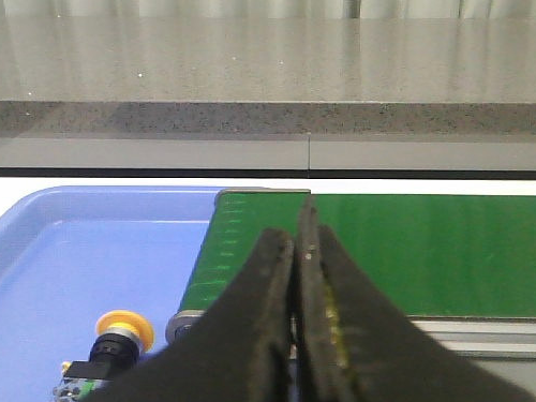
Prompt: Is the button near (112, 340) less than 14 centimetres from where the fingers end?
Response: No.

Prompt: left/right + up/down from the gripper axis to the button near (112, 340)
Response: Left by 11.1 centimetres / down by 16.1 centimetres.

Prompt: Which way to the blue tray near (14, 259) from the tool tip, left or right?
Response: left

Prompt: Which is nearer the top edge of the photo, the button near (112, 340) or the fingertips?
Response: The fingertips.

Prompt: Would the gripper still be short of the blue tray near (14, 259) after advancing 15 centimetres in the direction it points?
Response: Yes.

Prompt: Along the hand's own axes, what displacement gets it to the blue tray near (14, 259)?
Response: Left by 23.3 centimetres / down by 18.1 centimetres / forward by 29.4 centimetres.

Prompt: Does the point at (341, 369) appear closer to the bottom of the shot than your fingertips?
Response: Yes.

